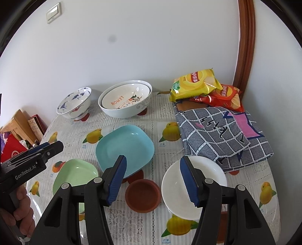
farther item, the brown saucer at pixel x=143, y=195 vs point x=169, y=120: point x=169, y=120
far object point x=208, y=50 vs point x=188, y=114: point x=208, y=50
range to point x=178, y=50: 37.7 cm
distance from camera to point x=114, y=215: 19.0 cm
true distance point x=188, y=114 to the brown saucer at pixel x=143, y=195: 23.0 cm
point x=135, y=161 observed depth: 27.6 cm
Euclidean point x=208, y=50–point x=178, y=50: 13.1 cm
